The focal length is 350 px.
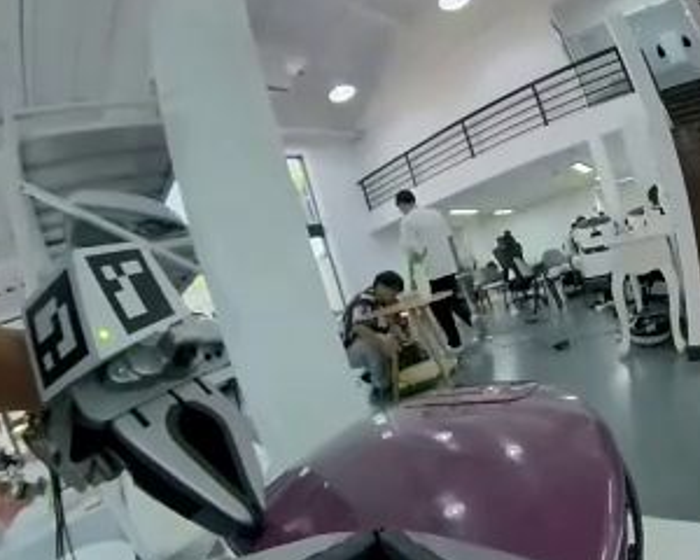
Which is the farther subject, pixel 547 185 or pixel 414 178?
pixel 414 178

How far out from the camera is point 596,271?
435.0cm

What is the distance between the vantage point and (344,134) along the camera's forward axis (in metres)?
7.846

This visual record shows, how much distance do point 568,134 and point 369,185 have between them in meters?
4.225

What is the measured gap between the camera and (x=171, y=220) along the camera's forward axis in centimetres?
111.4

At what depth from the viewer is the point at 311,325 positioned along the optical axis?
0.931 metres

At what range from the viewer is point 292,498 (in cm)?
19.6

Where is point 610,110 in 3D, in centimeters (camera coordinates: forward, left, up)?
(444.5, -377.8, 274.7)

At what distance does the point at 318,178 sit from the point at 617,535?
789.8 centimetres

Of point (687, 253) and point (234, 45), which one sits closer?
point (234, 45)

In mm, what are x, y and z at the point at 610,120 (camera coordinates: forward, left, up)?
(4479, -3793, 2608)

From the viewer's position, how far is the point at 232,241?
0.881 m

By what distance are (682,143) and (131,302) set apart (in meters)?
2.332

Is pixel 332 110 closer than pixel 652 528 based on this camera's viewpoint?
No

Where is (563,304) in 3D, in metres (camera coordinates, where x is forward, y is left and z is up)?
(4.331, -2.902, -0.239)

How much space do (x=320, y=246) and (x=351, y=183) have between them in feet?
5.252

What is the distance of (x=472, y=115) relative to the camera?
242.98 inches

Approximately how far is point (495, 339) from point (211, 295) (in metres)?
3.312

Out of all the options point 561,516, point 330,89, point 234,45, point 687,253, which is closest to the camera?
point 561,516

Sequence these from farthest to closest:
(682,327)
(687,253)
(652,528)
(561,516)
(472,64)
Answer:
1. (472,64)
2. (682,327)
3. (687,253)
4. (652,528)
5. (561,516)

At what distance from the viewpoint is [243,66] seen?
3.201ft

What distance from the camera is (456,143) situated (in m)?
6.536

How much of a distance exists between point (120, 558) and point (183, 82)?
1300 mm
